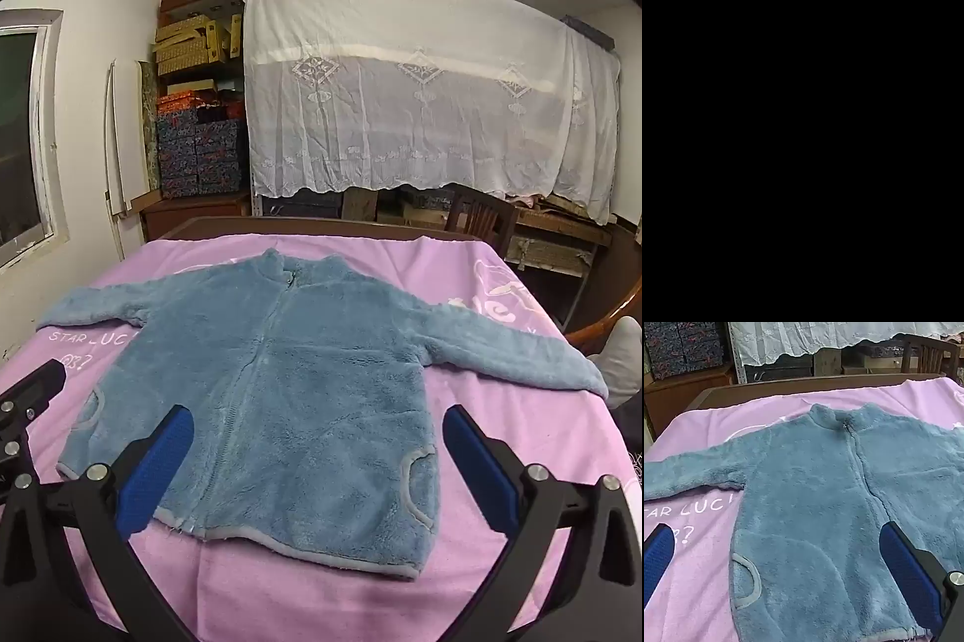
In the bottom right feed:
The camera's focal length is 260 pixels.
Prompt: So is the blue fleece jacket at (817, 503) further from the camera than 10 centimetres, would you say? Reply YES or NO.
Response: YES.

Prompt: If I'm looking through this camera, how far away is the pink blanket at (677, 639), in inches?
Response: 7.2

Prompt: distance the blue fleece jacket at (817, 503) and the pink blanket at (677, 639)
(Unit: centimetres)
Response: 22.3

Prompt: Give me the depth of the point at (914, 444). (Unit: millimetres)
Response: 405

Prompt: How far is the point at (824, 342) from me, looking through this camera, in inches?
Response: 45.3

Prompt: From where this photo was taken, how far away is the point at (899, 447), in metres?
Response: 0.403

